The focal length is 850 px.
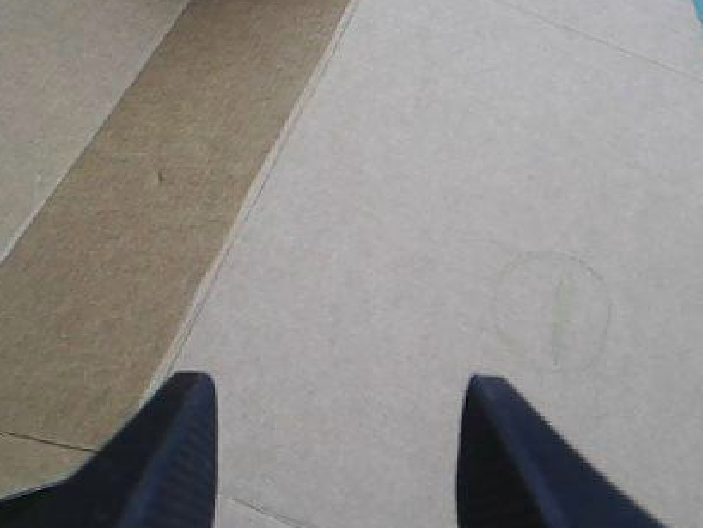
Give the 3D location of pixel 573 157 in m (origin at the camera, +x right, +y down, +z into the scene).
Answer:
(0.100, -0.048, 0.383)

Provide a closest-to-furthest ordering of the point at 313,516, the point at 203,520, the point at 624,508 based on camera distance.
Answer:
the point at 624,508, the point at 203,520, the point at 313,516

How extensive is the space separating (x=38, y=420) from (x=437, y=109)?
0.220 metres

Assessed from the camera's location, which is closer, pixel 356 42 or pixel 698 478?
pixel 698 478

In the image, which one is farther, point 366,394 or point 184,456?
point 366,394

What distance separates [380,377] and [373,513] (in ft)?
0.162

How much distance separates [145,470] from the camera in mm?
91

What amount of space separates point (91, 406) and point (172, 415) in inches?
8.12

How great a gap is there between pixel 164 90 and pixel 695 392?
0.256m

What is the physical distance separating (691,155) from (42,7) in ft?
1.051

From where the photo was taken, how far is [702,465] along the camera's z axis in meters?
0.303

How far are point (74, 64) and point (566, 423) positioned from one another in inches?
10.69

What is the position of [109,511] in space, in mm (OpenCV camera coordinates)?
(-23, 24, 83)

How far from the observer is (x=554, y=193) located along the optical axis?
1.215 feet

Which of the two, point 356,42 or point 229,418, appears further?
point 356,42

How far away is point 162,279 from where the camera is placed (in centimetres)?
32.6

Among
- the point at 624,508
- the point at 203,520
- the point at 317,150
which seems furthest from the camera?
the point at 317,150

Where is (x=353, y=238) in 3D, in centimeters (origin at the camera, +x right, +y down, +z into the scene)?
(0.1, -1.1, 35.0)

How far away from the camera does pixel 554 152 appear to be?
1.261 feet

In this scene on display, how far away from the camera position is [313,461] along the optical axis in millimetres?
295

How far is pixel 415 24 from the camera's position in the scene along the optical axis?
1.414ft

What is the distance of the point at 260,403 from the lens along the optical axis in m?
0.306

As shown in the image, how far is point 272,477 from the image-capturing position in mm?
291
